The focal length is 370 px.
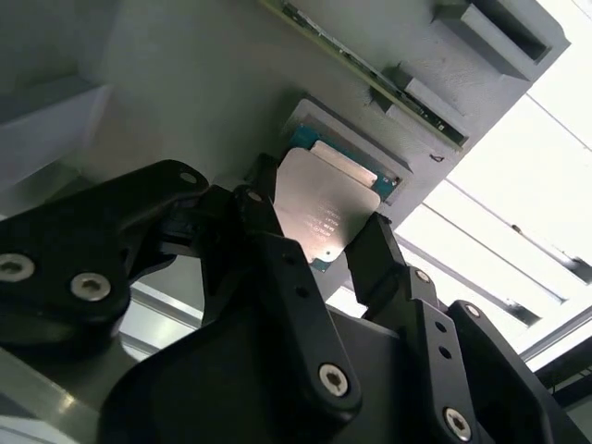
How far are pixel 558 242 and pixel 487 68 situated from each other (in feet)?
0.35

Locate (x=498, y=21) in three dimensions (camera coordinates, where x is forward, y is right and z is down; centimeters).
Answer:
(11.8, 6.7, -6.5)

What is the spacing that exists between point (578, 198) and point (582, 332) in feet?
0.31

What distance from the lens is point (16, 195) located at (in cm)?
17.6

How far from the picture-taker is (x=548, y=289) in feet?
0.68

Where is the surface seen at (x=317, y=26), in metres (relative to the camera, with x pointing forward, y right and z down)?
(0.136, 0.009, -0.072)

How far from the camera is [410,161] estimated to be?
16.2 centimetres

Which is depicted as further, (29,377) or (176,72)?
(176,72)

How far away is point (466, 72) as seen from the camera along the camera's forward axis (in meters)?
0.14

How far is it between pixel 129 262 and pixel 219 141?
84mm

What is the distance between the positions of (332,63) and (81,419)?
0.446 ft

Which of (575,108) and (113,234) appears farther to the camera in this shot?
(575,108)

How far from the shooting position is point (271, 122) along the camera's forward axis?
15.6 cm

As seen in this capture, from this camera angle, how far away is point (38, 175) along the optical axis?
17.0cm

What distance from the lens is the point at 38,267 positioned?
0.06m

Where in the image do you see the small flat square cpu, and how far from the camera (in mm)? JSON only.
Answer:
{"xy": [326, 205], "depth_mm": 145}

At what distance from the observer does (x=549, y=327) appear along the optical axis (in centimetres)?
21.9

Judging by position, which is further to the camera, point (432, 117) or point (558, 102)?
point (558, 102)
